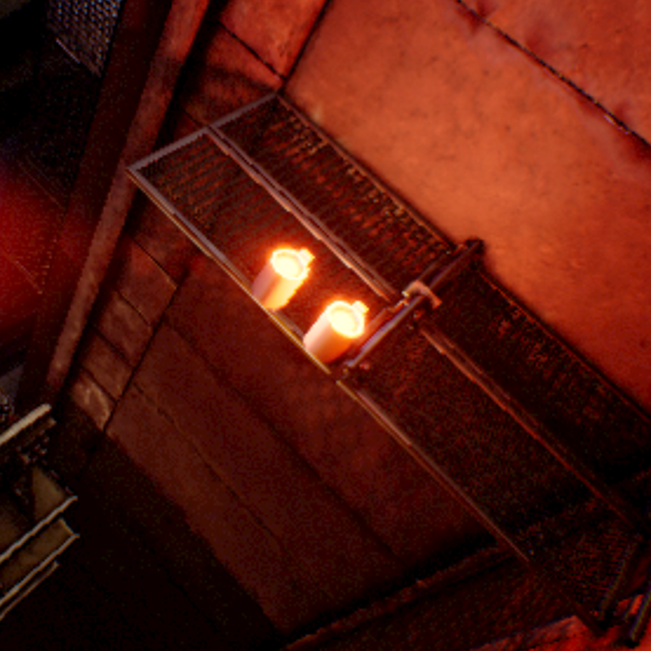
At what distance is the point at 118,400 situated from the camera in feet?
41.4

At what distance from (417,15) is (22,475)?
12646 millimetres

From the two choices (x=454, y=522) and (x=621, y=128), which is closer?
(x=621, y=128)

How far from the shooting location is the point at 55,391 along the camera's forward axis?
13456 mm

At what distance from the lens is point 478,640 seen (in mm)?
7607

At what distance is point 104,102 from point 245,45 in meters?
2.78

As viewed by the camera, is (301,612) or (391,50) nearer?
(391,50)

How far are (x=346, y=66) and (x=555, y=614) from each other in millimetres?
4953

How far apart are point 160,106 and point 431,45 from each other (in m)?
3.23

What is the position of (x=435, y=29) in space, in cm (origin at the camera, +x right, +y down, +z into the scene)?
(86, -245, 630)

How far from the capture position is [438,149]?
6.86 m

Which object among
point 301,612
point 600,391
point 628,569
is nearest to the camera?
point 628,569

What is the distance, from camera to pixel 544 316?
7.20m

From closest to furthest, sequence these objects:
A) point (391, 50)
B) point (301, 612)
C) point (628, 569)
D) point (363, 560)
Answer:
1. point (628, 569)
2. point (391, 50)
3. point (363, 560)
4. point (301, 612)

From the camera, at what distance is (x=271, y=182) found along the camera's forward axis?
6.67m

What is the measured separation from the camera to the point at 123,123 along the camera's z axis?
30.2 ft

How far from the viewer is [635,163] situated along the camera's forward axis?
608cm

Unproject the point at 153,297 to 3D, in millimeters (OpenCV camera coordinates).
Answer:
(-2465, -417, 10406)

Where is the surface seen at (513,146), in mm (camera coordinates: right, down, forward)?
(1478, -1498, 6516)

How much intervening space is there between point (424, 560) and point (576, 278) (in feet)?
15.2

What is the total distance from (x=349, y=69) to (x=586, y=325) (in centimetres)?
303

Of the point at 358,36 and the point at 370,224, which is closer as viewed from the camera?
the point at 358,36

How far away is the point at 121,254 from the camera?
10350mm
